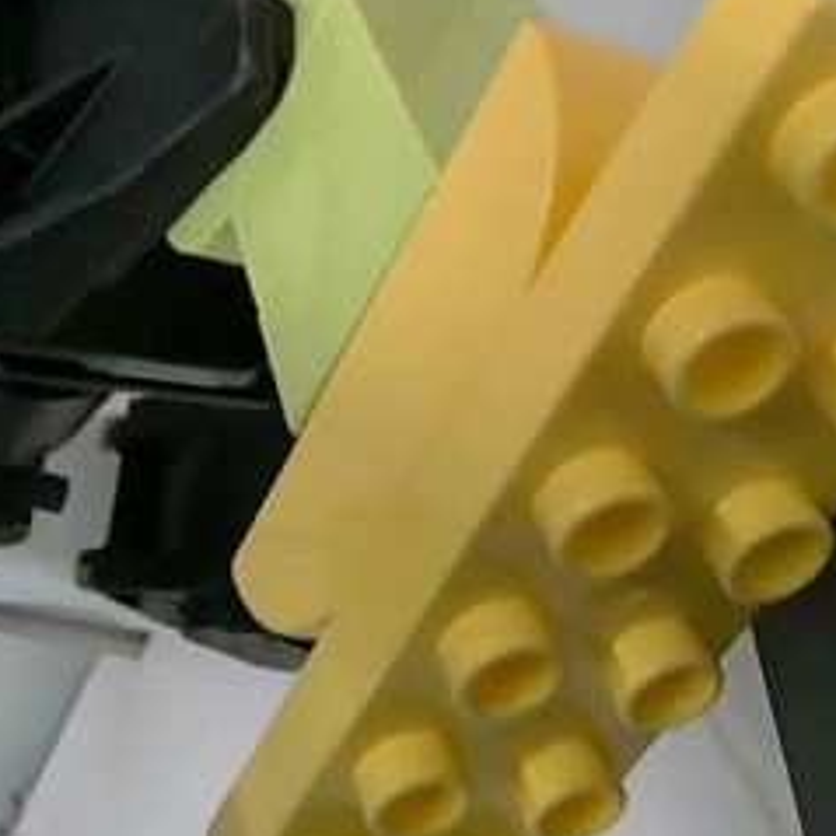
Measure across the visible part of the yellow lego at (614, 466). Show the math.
True span ≈ 4.1 cm
Opposite edges: (386, 280), (773, 597)
Span in pixels = √((773 - 386)² + (597 - 280)²) = 500 px
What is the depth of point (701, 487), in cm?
9.8
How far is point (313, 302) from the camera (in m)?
0.140
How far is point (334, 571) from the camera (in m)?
0.122
